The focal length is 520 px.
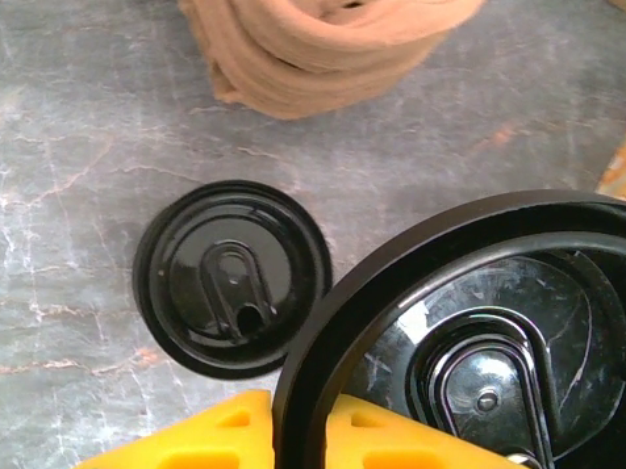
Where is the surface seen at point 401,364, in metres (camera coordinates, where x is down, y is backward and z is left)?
(0.026, -0.105, -0.018)

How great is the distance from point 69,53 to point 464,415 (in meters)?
0.255

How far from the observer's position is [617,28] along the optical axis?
404 millimetres

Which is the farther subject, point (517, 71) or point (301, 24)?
point (517, 71)

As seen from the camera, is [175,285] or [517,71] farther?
[517,71]

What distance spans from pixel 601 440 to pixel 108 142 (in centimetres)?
24.7

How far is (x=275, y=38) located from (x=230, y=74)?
4.5cm

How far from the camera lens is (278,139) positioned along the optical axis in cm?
30.1

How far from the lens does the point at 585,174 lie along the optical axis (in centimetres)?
38.8

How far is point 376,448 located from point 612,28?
44.0 cm

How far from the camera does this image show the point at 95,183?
10.39 inches

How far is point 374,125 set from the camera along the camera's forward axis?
0.324 m

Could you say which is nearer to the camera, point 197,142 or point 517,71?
point 197,142

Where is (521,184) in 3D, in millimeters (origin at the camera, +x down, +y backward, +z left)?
(-35, -365, -145)

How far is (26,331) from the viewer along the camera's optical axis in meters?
0.251

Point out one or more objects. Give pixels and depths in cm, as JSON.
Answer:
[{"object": "black lid", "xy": [509, 344], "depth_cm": 10.6}]

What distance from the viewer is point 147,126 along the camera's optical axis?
0.275 metres

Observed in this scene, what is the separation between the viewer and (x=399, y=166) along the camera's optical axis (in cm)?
33.0
